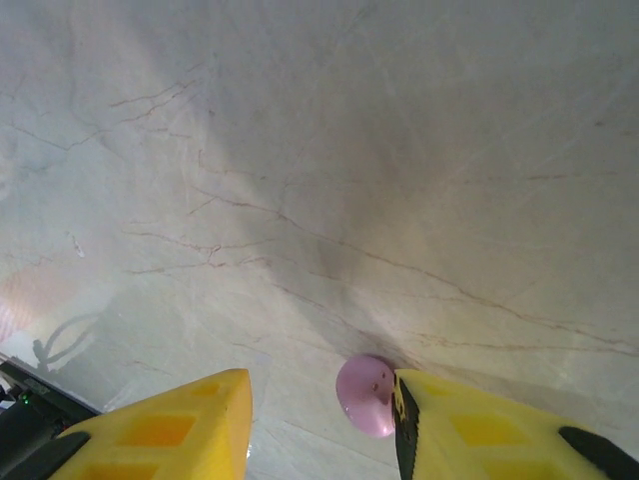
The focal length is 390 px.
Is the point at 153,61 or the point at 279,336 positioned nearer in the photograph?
the point at 153,61

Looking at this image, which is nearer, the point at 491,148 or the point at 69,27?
the point at 491,148

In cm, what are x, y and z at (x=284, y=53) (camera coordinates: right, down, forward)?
(-0.6, -3.5, 7.2)

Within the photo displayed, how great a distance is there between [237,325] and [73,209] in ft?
0.265

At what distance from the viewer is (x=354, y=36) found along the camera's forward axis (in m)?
0.064

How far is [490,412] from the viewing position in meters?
0.069

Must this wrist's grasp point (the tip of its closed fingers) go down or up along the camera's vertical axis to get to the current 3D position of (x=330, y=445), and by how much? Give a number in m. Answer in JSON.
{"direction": "down", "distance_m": 0.039}

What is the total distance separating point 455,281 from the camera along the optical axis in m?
0.079

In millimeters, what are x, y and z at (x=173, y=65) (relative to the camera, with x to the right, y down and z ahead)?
(-32, -39, 87)

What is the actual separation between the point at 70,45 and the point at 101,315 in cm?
13.7

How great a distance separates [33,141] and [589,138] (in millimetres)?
164

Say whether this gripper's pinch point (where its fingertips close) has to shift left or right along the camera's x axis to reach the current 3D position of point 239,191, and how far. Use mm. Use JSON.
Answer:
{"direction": "left", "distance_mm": 20}

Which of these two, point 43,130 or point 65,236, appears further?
point 65,236

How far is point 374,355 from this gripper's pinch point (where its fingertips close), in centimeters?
1.8

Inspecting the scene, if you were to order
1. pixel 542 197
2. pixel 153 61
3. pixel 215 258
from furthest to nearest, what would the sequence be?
pixel 215 258 > pixel 153 61 > pixel 542 197

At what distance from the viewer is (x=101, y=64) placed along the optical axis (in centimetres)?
9.9

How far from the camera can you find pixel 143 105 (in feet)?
0.325

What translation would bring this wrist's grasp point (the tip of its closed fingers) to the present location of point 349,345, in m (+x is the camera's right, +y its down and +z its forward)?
(0.008, -0.007, 0.014)

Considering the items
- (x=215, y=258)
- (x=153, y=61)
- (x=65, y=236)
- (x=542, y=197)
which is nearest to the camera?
(x=542, y=197)

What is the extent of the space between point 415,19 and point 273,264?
0.218ft

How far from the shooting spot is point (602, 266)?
0.206 ft

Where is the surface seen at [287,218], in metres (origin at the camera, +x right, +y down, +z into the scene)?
(-0.007, -0.005, 0.094)

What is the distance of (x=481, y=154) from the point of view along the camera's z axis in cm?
6.3

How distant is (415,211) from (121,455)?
0.063m

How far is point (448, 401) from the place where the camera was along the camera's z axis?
73mm

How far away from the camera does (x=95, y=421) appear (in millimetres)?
67
